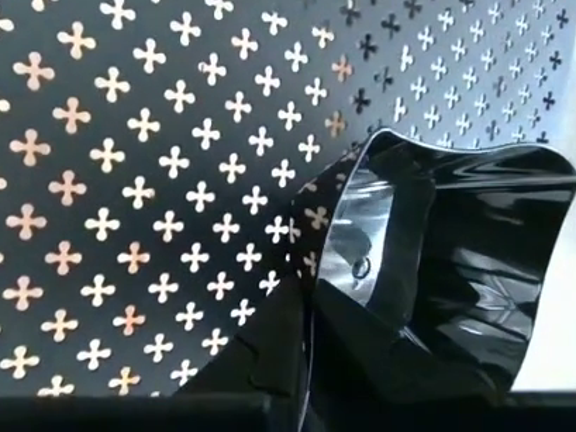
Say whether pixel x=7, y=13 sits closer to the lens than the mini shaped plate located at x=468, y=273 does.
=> Yes
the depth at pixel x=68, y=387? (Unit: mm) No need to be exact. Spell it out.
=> One hundred five millimetres
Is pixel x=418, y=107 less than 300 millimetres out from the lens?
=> Yes
